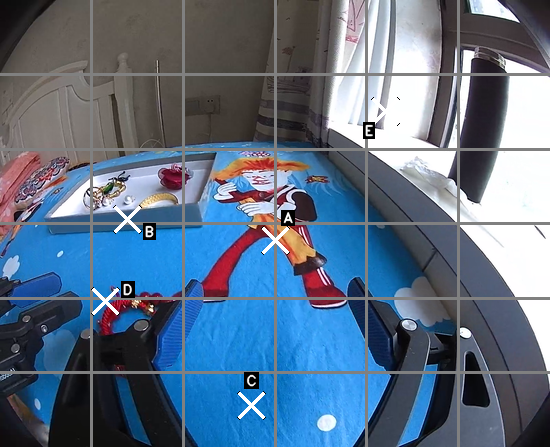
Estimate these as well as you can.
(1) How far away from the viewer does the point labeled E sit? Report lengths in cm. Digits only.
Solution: 47.2
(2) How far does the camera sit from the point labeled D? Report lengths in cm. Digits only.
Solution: 14.2
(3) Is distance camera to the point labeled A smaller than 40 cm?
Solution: yes
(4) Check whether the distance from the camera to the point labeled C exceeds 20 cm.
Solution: no
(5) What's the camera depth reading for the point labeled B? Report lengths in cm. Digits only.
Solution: 20.8
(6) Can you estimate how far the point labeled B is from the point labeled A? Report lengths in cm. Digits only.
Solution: 18.0
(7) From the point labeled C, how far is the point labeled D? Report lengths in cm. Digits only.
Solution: 15.8
